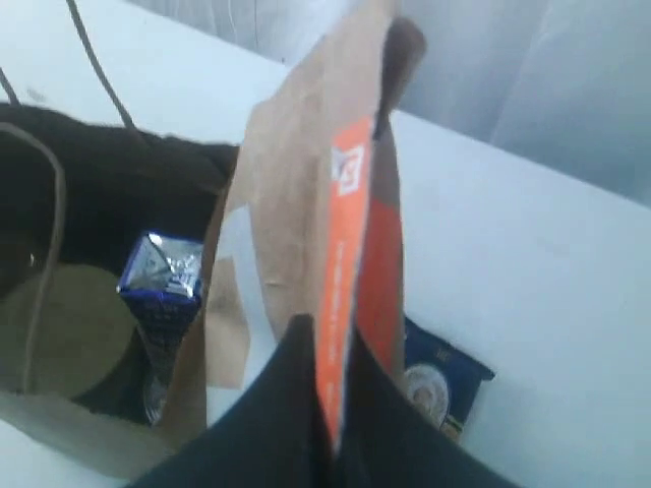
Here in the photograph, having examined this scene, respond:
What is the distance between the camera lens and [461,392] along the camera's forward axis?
46.5 cm

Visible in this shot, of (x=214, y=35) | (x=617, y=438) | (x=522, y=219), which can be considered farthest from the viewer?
(x=214, y=35)

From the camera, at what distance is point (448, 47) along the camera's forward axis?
0.662 meters

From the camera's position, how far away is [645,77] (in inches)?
23.22

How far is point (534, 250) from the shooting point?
56.9cm

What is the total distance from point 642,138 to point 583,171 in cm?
8.7

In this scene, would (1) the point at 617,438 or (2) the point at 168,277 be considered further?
(1) the point at 617,438

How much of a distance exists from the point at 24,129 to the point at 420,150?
17.70 inches

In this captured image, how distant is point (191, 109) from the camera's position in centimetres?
67.7

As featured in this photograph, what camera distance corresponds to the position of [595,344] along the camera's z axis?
508 millimetres

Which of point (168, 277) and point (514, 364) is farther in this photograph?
point (514, 364)

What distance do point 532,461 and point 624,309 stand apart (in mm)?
194

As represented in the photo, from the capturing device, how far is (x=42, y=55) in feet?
2.389

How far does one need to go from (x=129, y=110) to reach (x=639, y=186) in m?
0.706

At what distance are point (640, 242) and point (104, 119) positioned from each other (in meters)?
0.674

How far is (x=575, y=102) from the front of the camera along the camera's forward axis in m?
0.649

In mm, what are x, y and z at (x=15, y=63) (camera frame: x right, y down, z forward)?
(-438, -223, 718)

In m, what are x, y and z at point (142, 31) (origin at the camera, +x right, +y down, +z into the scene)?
(-0.275, -0.288, 0.767)

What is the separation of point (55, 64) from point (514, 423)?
2.414 ft

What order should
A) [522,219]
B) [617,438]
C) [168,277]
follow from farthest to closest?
1. [522,219]
2. [617,438]
3. [168,277]

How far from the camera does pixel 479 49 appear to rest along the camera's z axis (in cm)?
64.7

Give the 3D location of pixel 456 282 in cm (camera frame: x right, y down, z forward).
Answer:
(14.3, 6.7, 54.6)

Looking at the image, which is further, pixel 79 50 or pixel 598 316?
pixel 79 50
